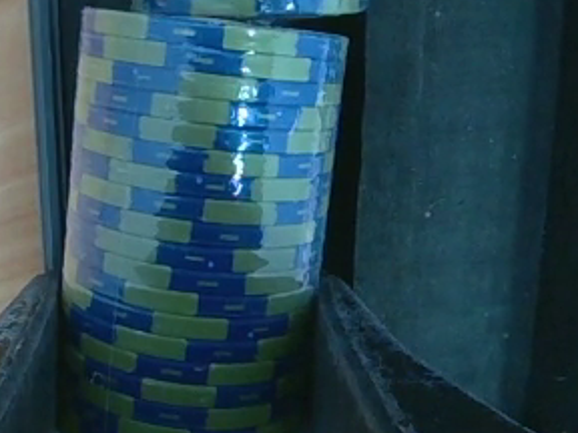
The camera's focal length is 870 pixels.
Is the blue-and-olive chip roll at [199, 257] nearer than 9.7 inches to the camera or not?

Yes

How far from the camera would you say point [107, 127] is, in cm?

11.4 centimeters

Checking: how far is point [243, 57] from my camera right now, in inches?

4.3 inches

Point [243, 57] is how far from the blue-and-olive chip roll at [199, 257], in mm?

26 millimeters

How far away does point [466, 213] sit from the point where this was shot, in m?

0.190 meters

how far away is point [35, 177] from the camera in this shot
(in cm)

19.4 centimeters

